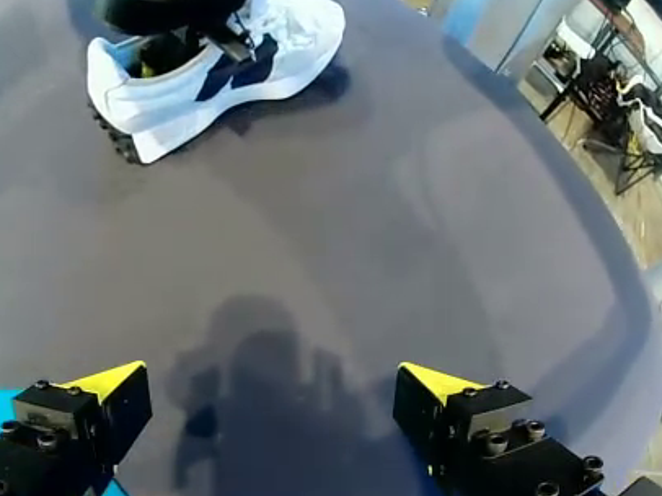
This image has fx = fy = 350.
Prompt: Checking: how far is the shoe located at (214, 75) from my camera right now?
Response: 25.8 cm

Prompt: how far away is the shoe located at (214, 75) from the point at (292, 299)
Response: 20.1 cm

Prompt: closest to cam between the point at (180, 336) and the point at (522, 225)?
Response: The point at (180, 336)

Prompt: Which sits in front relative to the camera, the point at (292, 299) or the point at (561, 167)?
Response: The point at (292, 299)

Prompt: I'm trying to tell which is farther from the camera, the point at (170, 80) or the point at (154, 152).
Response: The point at (154, 152)

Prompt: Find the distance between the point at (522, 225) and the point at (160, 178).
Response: 37.3 cm

